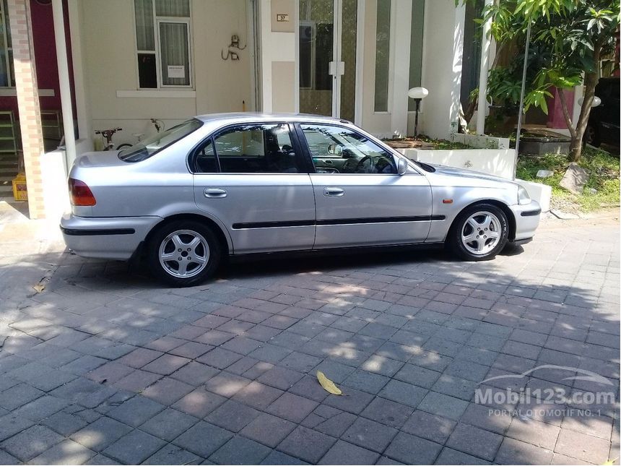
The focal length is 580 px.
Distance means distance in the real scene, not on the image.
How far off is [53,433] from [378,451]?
1.77 metres

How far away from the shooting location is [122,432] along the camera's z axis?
10.5 ft

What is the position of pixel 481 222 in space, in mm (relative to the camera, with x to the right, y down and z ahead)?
(1883, -111, 6387)

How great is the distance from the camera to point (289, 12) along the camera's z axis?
9570 millimetres

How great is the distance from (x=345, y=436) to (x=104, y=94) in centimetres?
1005

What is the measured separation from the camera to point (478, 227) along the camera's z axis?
636 cm

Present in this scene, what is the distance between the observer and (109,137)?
1096 cm

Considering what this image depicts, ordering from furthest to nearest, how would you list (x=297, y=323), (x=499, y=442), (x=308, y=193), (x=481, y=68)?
1. (x=481, y=68)
2. (x=308, y=193)
3. (x=297, y=323)
4. (x=499, y=442)

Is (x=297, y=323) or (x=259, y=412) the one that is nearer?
(x=259, y=412)

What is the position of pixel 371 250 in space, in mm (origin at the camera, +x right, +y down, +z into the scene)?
(642, 182, 6121)

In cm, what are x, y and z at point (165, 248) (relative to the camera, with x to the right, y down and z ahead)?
(-136, 14, 546)

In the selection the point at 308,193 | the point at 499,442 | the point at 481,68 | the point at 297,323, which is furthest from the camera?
the point at 481,68

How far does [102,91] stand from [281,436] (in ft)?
32.6

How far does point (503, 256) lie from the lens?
22.0 feet

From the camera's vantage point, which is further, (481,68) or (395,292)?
(481,68)

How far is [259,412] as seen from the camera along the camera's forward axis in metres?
3.39

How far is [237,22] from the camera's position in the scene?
38.4ft

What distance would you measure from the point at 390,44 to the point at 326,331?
8251 millimetres

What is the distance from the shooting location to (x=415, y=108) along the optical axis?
1185 centimetres

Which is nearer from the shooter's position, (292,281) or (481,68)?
(292,281)

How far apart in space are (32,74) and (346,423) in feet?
21.5

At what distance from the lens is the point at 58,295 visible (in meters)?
5.45

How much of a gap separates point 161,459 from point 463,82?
39.1ft
